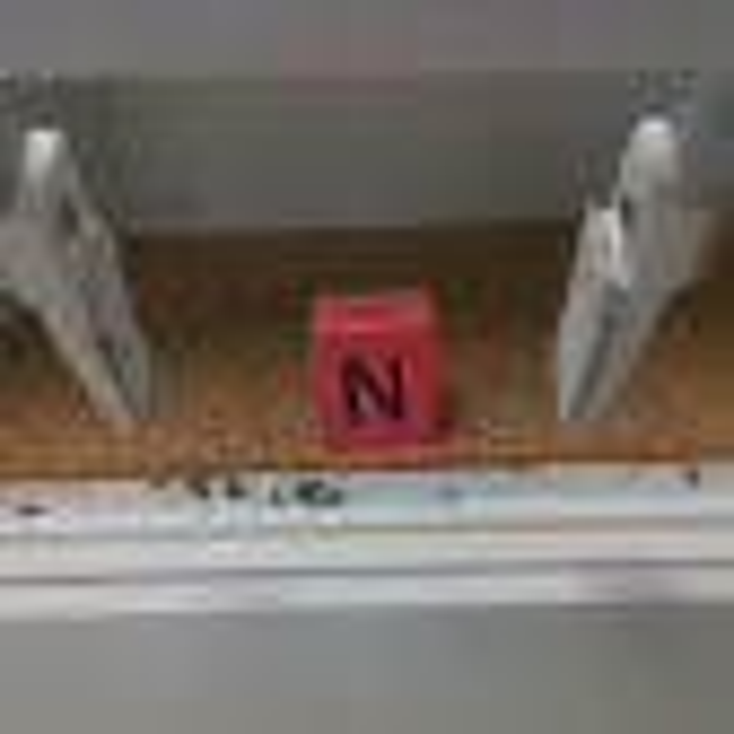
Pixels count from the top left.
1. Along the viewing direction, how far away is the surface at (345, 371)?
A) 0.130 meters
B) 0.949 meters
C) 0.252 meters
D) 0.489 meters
C)
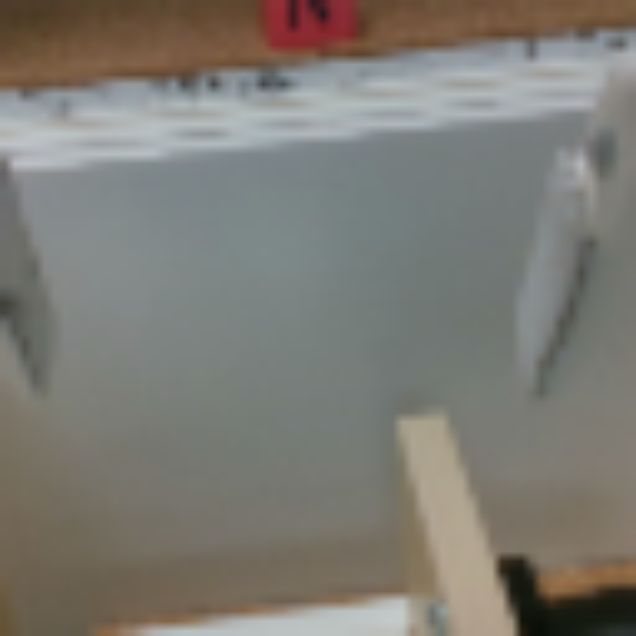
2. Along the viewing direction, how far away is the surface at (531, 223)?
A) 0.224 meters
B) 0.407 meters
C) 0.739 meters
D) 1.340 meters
B)
